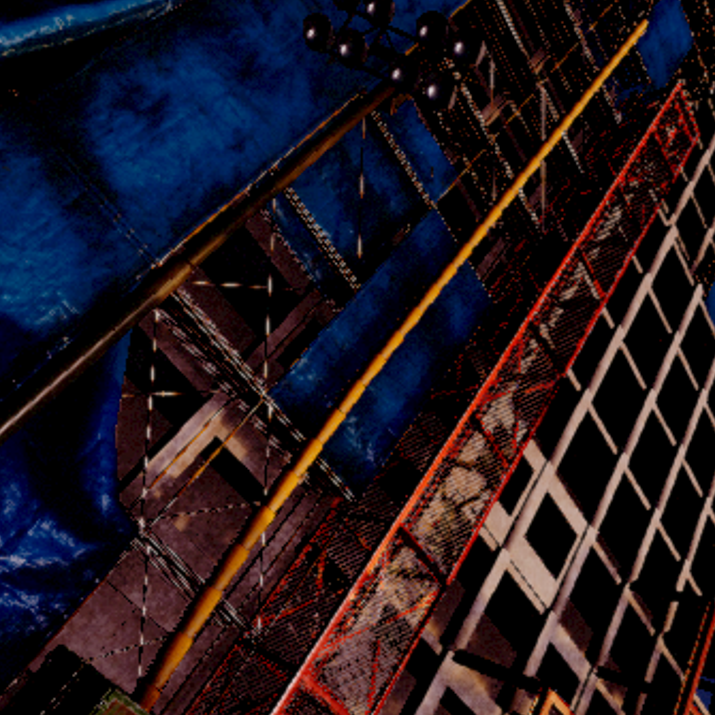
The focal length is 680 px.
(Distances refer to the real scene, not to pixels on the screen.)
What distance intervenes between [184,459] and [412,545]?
20.4 ft

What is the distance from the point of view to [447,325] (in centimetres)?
2069

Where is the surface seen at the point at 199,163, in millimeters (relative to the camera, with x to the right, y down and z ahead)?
(-3554, -4495, 15737)

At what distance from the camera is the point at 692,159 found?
154 ft

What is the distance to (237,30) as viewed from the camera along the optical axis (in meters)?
16.4

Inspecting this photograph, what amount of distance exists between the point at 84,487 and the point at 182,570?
3.07m

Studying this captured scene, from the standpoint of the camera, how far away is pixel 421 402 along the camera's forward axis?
19.9 meters

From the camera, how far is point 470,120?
73.4 feet

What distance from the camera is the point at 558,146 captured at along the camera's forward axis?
25703mm

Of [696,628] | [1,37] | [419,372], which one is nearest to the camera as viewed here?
[1,37]

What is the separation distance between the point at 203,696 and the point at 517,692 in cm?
1277

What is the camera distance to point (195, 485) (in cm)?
2199

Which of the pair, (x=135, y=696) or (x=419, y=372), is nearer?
(x=135, y=696)

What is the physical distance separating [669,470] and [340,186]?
23.5 metres

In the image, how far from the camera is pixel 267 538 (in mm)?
18911

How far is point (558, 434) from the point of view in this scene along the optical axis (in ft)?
89.8

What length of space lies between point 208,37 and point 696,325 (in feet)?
105

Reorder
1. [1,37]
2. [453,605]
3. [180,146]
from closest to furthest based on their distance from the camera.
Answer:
[1,37] < [180,146] < [453,605]

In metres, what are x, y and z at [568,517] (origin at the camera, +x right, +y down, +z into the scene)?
(8.66, 6.41, 27.54)

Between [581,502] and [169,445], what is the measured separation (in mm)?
24485

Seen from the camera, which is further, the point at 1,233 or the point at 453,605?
the point at 453,605

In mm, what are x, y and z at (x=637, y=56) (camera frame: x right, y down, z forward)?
(12742, -13712, 29155)

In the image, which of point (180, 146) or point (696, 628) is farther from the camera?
point (696, 628)
